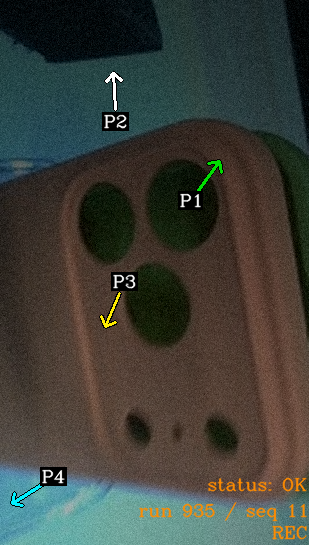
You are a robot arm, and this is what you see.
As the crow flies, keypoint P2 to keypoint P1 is 18 cm.
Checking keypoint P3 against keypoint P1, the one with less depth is keypoint P1.
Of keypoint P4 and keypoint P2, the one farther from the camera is keypoint P2.
